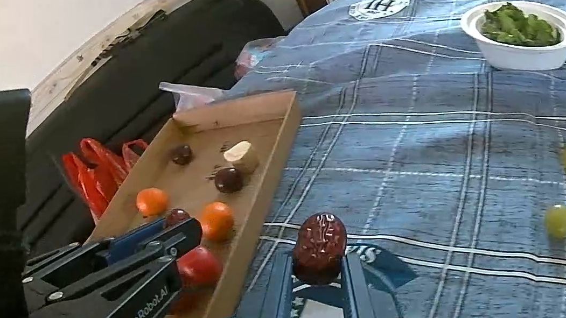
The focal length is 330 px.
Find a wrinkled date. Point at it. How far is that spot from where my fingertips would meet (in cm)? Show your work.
Where the fingertips would meet: pixel (316, 273), depth ≈ 12.9 cm
Wrinkled date: pixel (322, 239), depth ≈ 12.7 cm
Forward = object depth − fingertip depth = 12.7 − 12.9 = -0.2 cm
Right of the fingertips ≈ 0.2 cm
Down from the fingertips ≈ -1.5 cm
Total distance = √(forward² + right² + down²) = √((-0.2)² + 0.2² + (-1.5)²) = 1.5 cm
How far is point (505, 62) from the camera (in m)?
0.298
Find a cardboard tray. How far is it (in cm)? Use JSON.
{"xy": [262, 119], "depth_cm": 41.5}
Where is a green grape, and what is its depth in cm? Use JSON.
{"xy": [558, 217], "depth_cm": 17.7}
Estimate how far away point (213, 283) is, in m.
0.262
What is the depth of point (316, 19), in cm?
61.9
